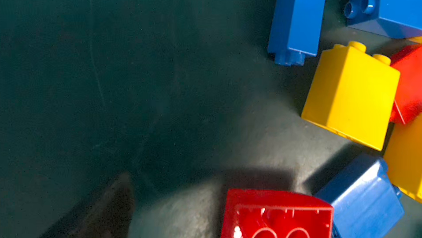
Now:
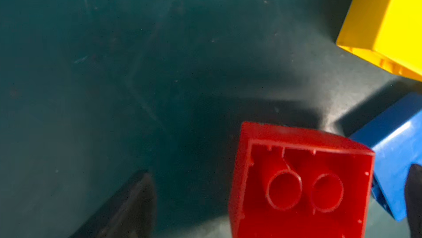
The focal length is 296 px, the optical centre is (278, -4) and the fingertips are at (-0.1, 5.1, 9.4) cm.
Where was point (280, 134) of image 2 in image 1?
[259, 198]
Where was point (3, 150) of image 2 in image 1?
[27, 230]
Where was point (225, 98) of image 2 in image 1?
[213, 169]
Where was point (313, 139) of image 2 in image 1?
[285, 200]
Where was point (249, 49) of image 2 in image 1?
[232, 126]
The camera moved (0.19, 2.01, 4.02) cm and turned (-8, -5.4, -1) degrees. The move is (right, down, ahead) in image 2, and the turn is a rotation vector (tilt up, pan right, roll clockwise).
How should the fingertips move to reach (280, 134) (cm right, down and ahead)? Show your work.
In image 1: (259, 198)
Lens distortion: small
Corrected for the turn = (259, 198) rotated by (8, 5.4, 1) degrees = (284, 142)
Disparity in y = 142 - 134 = 8 px, too small to triangulate
Depth ≈ 10.4 cm
Right of the camera ≈ 0.1 cm
Down from the camera ≈ 4.5 cm
From the fingertips = (right, down, depth) - fingertips = (0.1, 4.5, 10.4) - (-0.1, 5.1, 9.4) = (0.2, -0.6, 1.0) cm
Between the fingers? maybe
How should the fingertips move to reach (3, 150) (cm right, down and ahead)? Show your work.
In image 1: (27, 230)
Lens distortion: small
Corrected for the turn = (27, 230) rotated by (8, 5.4, 1) degrees = (87, 153)
Disparity in x = 87 - 3 = 84 px
Pixels from centre = 87 - 278 = -191 px
Depth = (focal length * move right - pixels from centre * move ahead) / disparity = (296 * 0.19 - (-191) * 4.02) / 84 = (56.24 - (-767.82)) / 84 = 824.06 / 84 = 9.8 cm
Right of the camera ≈ -9.2 cm
Down from the camera ≈ 4.7 cm
From the fingertips = (right, down, depth) - fingertips = (-9.2, 4.7, 9.8) - (-0.1, 5.1, 9.4) = (-9.1, -0.4, 0.4) cm
Between the fingers? no
